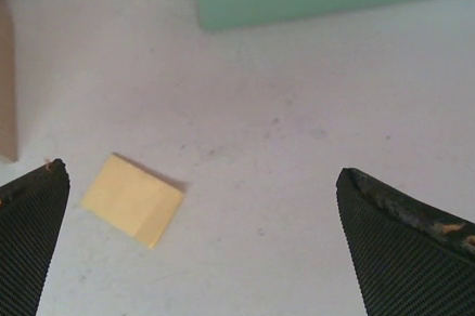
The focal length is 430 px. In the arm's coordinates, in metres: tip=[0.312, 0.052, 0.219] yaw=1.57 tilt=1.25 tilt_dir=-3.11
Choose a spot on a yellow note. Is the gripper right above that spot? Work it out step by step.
Yellow note: pixel (129, 198)
Spot straight below the gripper: (225, 242)
Offset right in the image ≈ -0.079 m
Offset up in the image ≈ 0.034 m
Image right, in the arm's axes = (cos(yaw), sin(yaw)) = (cos(1.57), sin(1.57)) = (0.001, 1.000)
Image up, in the arm's axes = (-sin(yaw), cos(yaw)) = (-1.000, 0.001)
Move = offset right · image right + offset up · image up = -0.079 · (0.001, 1.000) + 0.034 · (-1.000, 0.001) = (-0.034, -0.079) m
Goal = tip + move = (0.312, 0.052) + (-0.034, -0.079) = (0.278, -0.027) m
Length of the move = √((-0.034)² + (-0.079)²) = 0.086 m
Lined up (within 0.02 m)? 0.086 ≥ 0.02, so no
